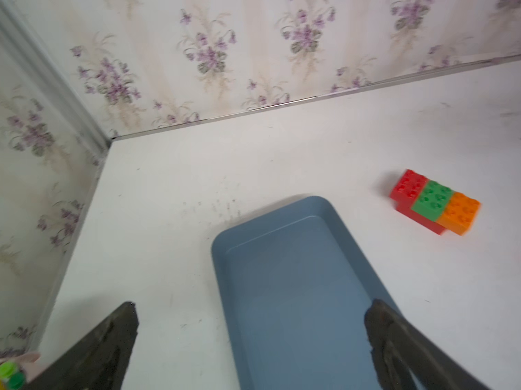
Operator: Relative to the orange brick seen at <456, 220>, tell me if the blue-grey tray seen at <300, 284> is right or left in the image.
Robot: Left.
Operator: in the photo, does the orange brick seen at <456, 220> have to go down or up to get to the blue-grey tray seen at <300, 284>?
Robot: Down.
